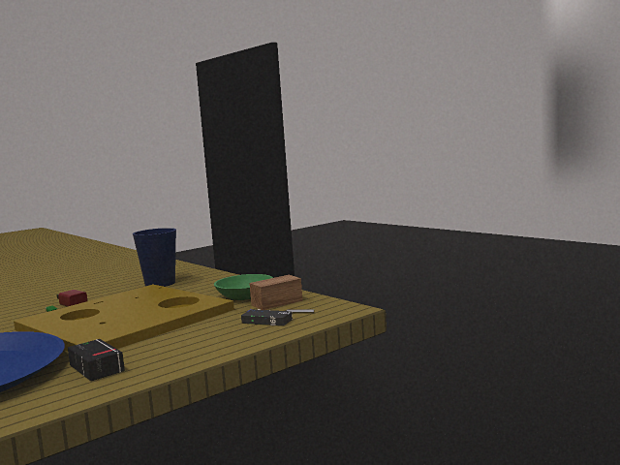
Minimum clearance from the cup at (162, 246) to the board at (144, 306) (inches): 1 inch
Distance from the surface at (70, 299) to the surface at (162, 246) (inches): 6 inches
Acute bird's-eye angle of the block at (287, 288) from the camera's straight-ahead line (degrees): 58°
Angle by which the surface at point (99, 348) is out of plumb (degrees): 90°
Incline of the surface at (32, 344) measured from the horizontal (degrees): 31°
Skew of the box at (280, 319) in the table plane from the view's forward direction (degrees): 67°
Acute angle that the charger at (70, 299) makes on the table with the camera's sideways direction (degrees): 41°
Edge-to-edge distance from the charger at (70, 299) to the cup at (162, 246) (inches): 4 inches
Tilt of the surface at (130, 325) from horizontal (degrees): 0°
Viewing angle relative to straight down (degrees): 81°
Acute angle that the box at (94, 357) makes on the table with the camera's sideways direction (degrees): 51°
